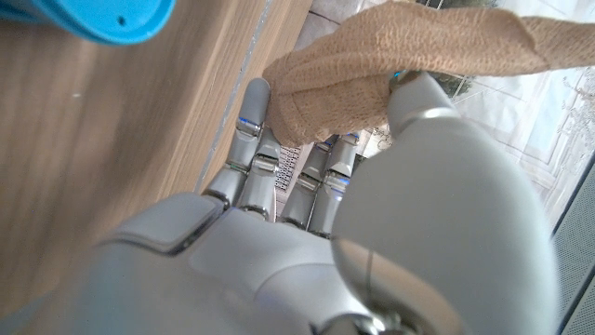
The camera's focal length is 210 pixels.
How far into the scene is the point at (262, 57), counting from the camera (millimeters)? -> approx. 366mm
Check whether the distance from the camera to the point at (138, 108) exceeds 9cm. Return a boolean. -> true
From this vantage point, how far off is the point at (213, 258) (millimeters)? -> approx. 61mm
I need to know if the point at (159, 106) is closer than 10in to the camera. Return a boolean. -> true
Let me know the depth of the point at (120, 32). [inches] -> approx. 3.3in
